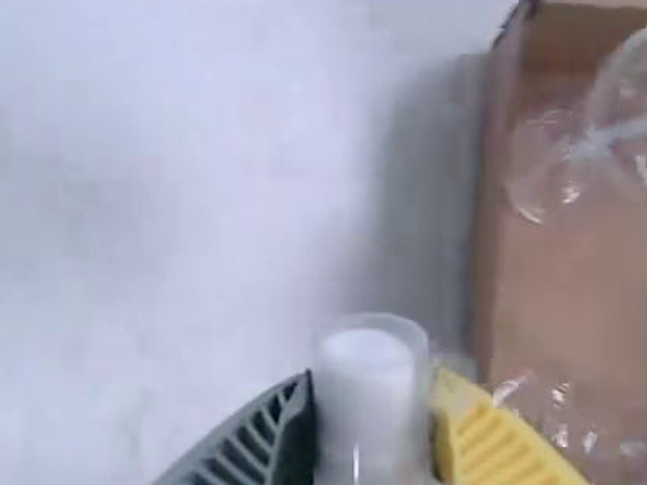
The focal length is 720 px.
Now find how far the surface at x=227, y=102 is from the surface at x=191, y=189. 2.9 cm
Now find how far the surface at x=617, y=294 is from the surface at x=156, y=78. 16.0 cm
Now find how far the surface at x=579, y=287 is from the surface at x=638, y=423. 4.8 cm
Is the surface at x=579, y=287 more distant from the camera than 10 cm? True or false? true
What's the range from the camera to the surface at x=156, y=78? 23.0 cm
What is the depth value of the surface at x=191, y=189? 23.1 cm
distance camera the surface at x=617, y=294 22.6 cm
distance camera the surface at x=638, y=423 22.4 cm
